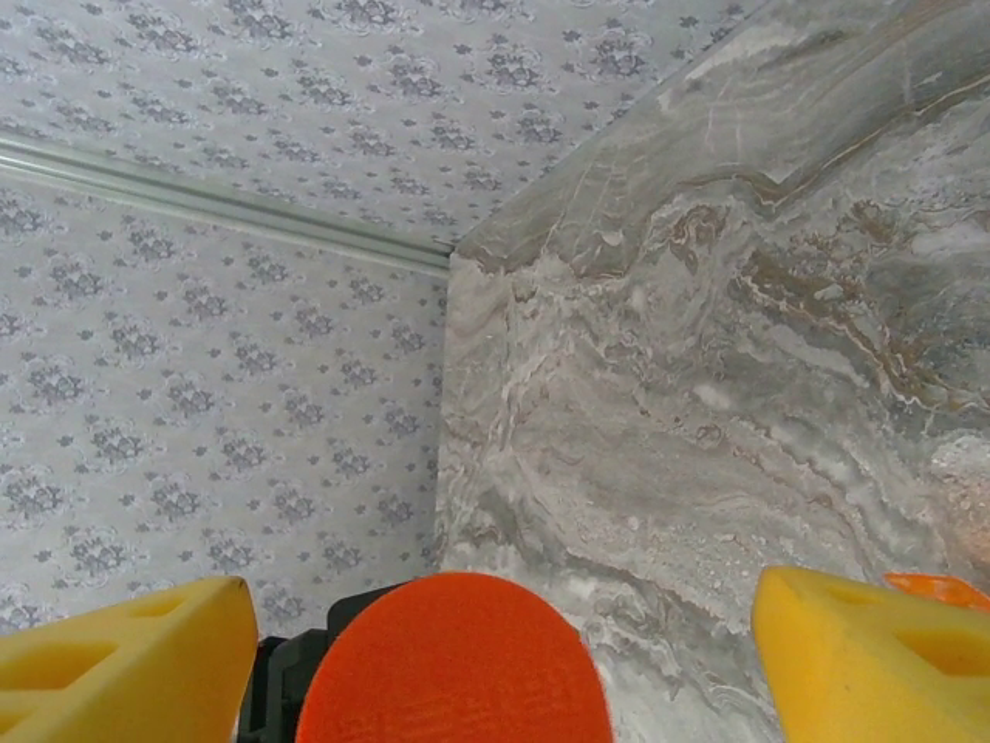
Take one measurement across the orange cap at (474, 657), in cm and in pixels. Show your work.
Real size ≈ 4.4 cm
Endpoints: (325, 657), (588, 657)
Size in pixels = 588 - 325 = 263 px
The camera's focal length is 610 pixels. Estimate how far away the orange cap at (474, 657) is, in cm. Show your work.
Distance = focal length · real size / size in pixels = 610 · 4.4 / 263 = 10.2 cm
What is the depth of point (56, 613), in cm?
60.2
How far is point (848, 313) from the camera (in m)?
0.33
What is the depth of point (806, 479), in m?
0.33
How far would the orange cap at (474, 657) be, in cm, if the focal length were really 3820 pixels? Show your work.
Distance = focal length · real size / size in pixels = 3820 · 4.4 / 263 = 63.9 cm
